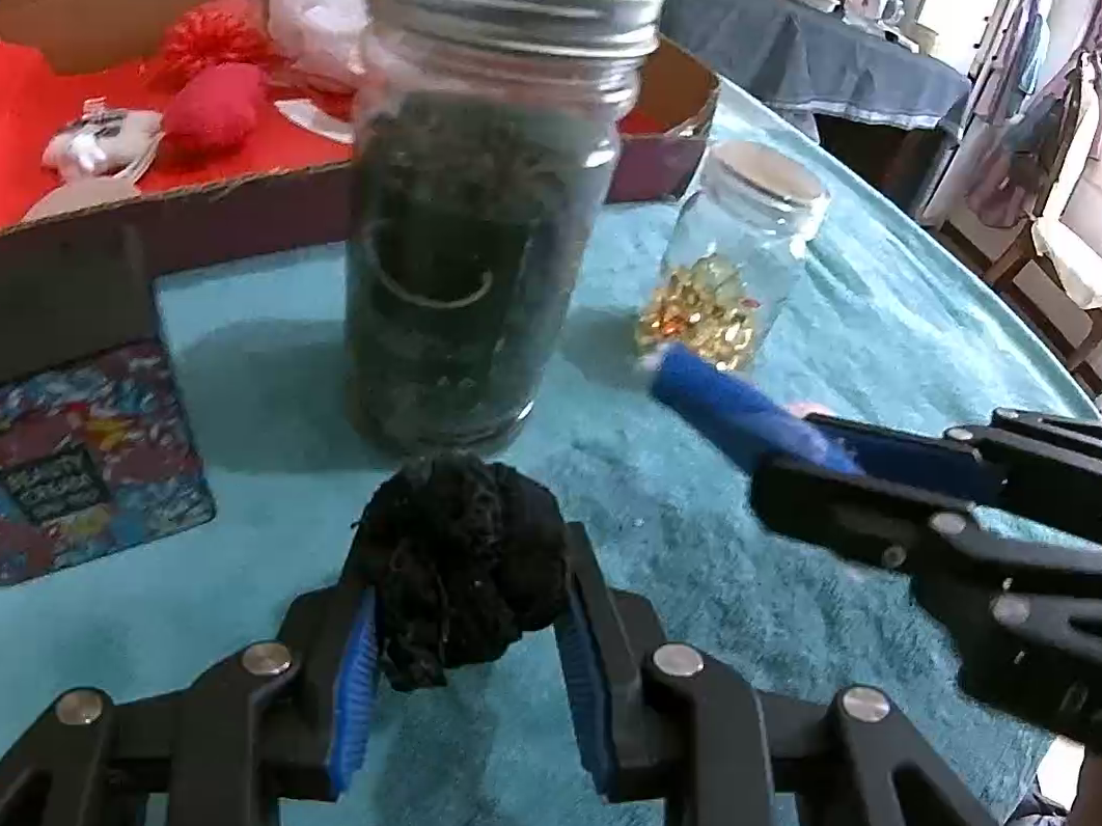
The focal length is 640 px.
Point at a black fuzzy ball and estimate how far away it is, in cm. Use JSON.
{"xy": [464, 569], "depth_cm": 10.0}
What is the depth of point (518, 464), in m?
0.179
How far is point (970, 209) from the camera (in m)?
1.924
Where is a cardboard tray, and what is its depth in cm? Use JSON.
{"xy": [244, 224], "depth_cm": 20.5}
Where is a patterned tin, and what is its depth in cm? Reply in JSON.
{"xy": [44, 460], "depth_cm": 10.8}
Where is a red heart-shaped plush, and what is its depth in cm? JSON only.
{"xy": [215, 107], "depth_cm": 24.4}
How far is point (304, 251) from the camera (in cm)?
23.0
